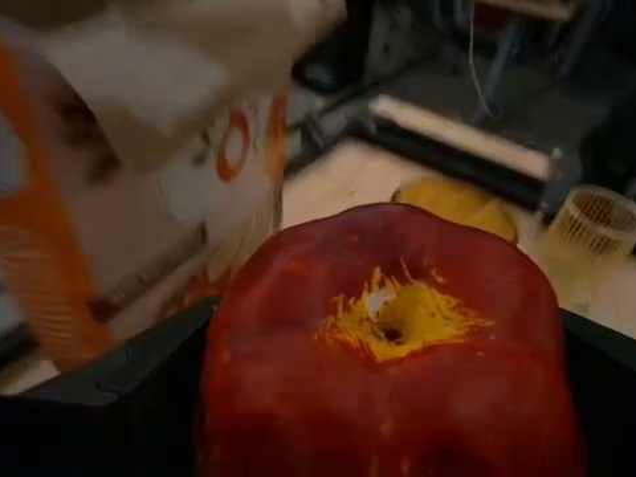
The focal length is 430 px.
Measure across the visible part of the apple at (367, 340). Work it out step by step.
Real size ≈ 6.4 cm
Edge pixels: (208, 340), (562, 340)
Size in pixels = 562 - 208 = 354 px
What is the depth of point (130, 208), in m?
0.176
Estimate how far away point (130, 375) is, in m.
0.065
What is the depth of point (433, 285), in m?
0.078
